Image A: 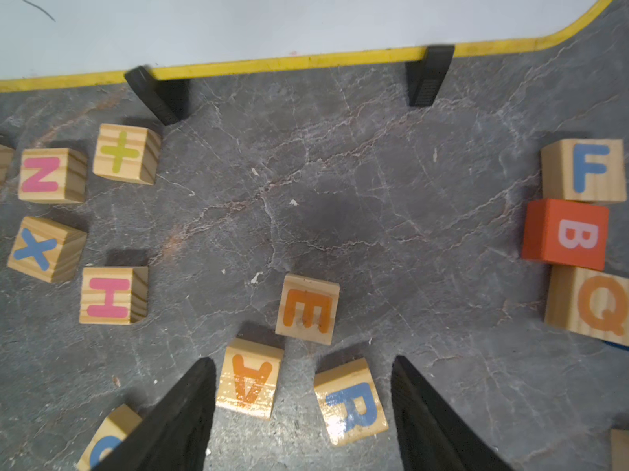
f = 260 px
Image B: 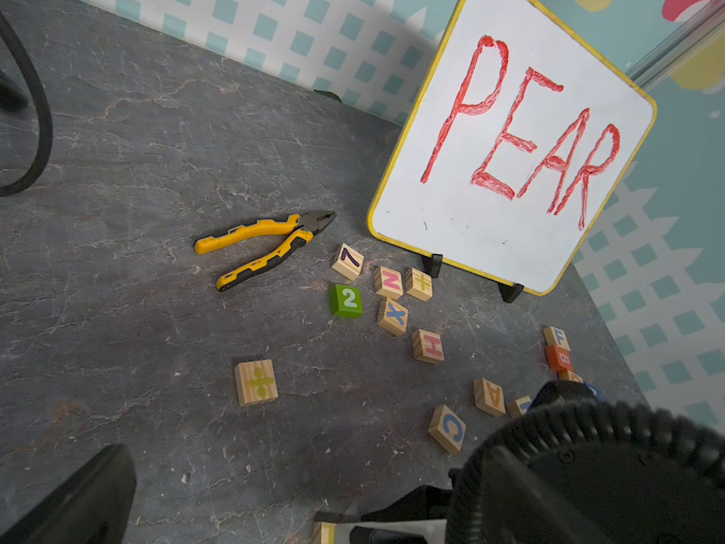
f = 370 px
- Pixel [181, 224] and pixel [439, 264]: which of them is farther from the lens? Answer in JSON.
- {"estimate": "pixel [439, 264]"}
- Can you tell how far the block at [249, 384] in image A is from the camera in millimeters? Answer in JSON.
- {"estimate_mm": 139}
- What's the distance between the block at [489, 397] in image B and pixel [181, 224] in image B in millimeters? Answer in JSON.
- {"estimate_mm": 375}
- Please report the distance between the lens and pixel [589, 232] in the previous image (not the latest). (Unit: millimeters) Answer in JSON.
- {"estimate_mm": 138}
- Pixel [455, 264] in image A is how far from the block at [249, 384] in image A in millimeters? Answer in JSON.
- {"estimate_mm": 128}
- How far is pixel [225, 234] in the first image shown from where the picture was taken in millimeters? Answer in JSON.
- {"estimate_mm": 159}
